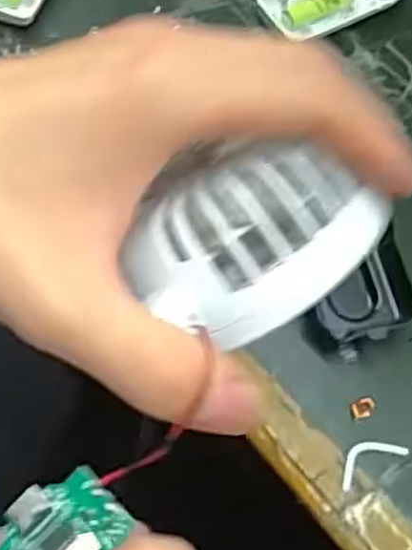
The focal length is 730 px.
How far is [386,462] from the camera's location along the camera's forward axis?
36.5 cm

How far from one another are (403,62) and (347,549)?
0.28 m

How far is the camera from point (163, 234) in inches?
7.51

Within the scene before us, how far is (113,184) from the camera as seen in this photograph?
0.554 feet

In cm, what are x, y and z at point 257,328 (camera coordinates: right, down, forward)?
(1.3, 1.3, 18.9)

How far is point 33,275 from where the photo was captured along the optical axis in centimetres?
16.2

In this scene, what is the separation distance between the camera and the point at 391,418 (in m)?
0.37

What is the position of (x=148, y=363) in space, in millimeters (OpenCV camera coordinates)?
(-13, 20, 166)

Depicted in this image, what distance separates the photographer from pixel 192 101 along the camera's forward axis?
171 mm

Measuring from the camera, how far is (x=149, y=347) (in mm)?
166

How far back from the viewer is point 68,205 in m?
0.17

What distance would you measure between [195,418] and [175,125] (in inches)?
2.72

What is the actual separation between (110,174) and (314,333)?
237mm

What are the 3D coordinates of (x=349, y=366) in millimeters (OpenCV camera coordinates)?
(71, 45, 381)

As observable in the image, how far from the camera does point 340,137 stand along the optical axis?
0.18 m
